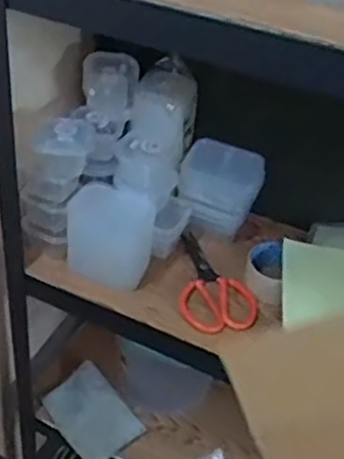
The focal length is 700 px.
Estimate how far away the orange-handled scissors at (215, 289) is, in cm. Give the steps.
Opposite edges: (181, 237), (259, 315)
Real size parallel to the image plane ≈ 15.9 cm
Apparent size = √((259 − 181)² + (315 − 237)²) = 110 px
Distance from the camera = focal length × real size ÷ apparent size = 700 × 15.9 ÷ 110 = 101.2 cm
